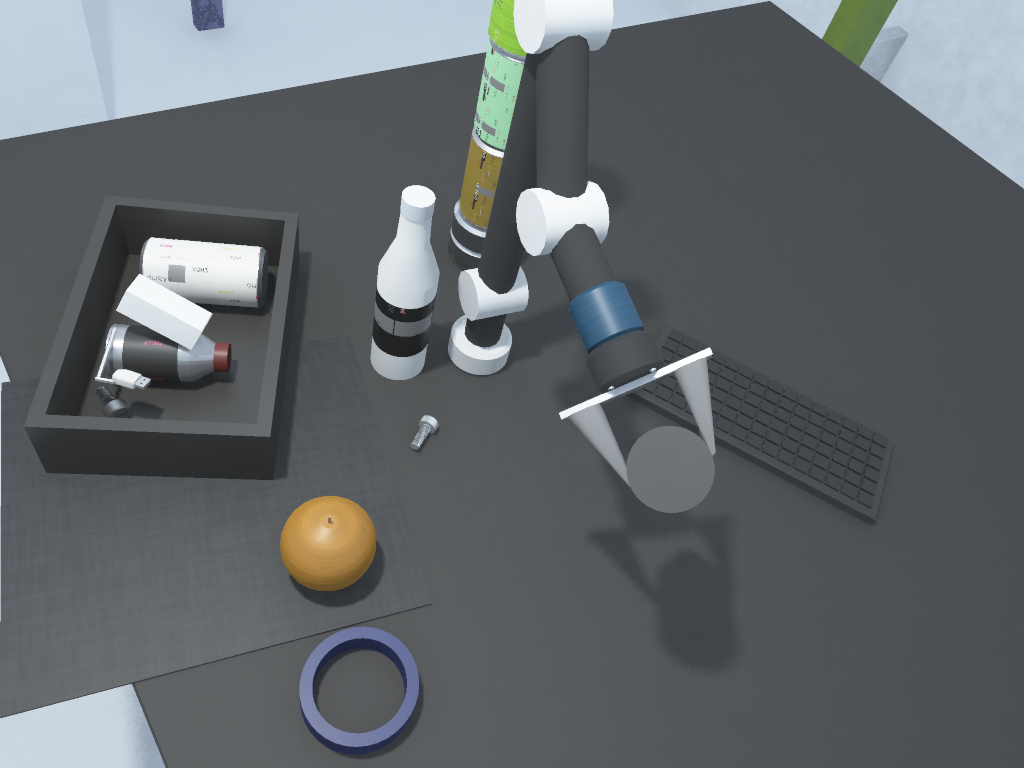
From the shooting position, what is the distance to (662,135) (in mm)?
1280

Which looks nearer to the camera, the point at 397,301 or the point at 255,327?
the point at 397,301

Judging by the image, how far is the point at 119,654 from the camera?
25.66 inches

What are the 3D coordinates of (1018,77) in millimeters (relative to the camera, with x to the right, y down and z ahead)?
(1422, -861, 2254)

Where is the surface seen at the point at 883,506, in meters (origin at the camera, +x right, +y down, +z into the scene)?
(0.418, 0.138, 0.902)

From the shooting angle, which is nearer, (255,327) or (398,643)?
(398,643)

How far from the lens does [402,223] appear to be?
0.733 metres

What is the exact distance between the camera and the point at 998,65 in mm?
2287

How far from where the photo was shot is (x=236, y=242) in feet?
2.975

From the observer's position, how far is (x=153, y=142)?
40.90 inches

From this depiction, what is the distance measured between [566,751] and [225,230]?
0.640 metres

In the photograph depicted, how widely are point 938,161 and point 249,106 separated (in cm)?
114.3

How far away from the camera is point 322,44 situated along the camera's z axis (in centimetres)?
255.1

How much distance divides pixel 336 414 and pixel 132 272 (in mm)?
292

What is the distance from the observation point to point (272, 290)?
3.008ft

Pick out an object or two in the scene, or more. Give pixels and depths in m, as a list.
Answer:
- bottle (406, 291): 0.772 m
- bolt (425, 428): 0.830 m

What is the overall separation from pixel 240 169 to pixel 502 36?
1.438 feet

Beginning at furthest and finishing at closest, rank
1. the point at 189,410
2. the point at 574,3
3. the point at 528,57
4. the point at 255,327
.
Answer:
the point at 255,327, the point at 189,410, the point at 528,57, the point at 574,3
